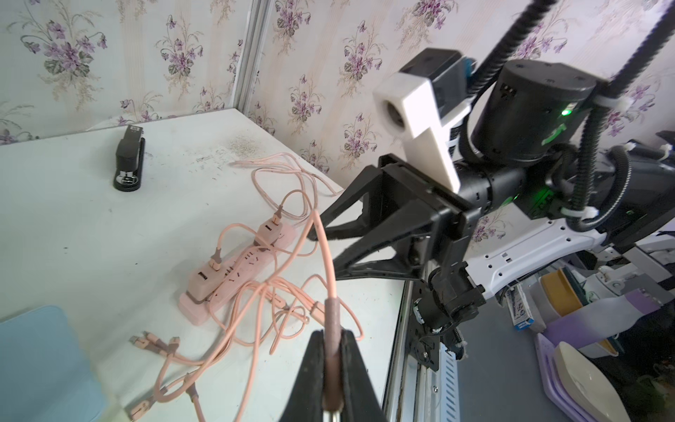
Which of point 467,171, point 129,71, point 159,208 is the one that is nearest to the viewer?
point 467,171

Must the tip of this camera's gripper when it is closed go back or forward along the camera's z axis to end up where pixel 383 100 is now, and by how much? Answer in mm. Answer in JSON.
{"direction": "forward", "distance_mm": 54}

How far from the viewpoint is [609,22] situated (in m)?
0.473

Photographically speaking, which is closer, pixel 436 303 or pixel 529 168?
pixel 529 168

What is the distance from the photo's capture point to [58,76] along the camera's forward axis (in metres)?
0.413

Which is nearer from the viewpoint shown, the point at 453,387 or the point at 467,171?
the point at 467,171

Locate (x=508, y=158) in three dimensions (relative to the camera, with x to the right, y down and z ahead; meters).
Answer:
(0.141, -0.038, 0.190)

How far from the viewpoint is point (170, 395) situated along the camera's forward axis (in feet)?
0.861

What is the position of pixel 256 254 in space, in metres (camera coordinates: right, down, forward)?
(-0.133, 0.075, 0.410)

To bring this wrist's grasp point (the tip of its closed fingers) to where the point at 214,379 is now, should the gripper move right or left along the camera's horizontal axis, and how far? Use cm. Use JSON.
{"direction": "left", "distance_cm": 14.8}

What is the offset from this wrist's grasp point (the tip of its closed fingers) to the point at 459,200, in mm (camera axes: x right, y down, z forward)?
(90, -56, 74)

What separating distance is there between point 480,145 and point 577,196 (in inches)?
3.58

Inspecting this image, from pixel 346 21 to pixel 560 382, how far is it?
97.3cm

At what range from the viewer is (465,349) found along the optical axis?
20.45 inches

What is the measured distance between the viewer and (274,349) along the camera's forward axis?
0.348m

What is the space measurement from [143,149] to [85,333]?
345mm

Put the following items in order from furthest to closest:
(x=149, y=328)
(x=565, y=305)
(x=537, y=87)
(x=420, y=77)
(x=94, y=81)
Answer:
(x=565, y=305) → (x=94, y=81) → (x=149, y=328) → (x=537, y=87) → (x=420, y=77)

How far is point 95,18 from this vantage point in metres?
0.418

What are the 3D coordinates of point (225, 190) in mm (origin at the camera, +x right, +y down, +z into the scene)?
(-236, -36, 518)

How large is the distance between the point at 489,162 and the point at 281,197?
0.464m

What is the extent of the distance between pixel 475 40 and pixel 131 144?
0.755 m

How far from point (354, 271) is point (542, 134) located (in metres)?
0.167

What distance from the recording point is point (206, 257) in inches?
15.56

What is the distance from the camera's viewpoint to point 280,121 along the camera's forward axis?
83.2cm

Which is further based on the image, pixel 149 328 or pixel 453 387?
pixel 453 387

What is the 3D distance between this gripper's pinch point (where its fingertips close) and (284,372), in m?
0.301

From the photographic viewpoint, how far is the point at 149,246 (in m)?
0.367
